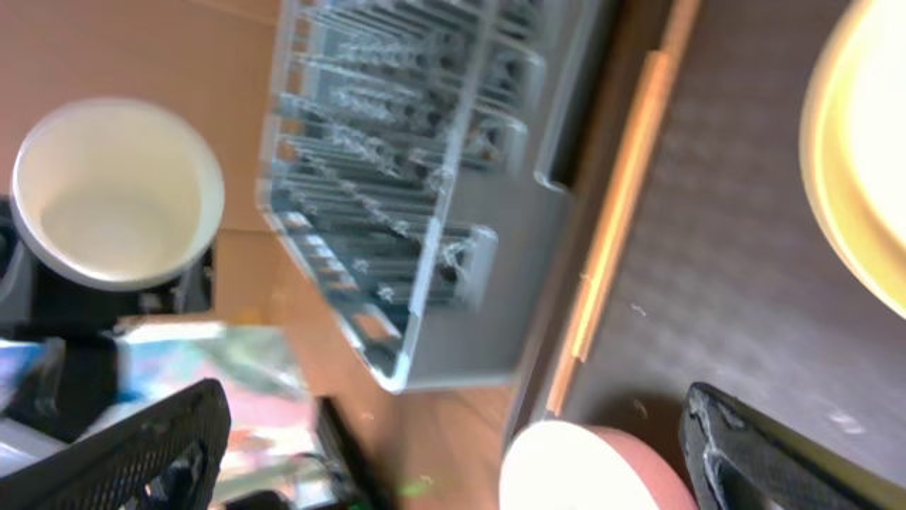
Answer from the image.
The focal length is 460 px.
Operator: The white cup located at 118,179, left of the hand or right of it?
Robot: Left
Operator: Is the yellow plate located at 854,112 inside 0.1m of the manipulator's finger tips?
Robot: No
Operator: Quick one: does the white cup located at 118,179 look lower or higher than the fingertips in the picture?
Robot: Higher
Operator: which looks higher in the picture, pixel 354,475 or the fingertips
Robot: The fingertips
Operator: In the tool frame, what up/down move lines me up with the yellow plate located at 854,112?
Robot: Up by 0.046m
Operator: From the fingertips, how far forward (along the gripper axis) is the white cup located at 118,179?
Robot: About 0.142m
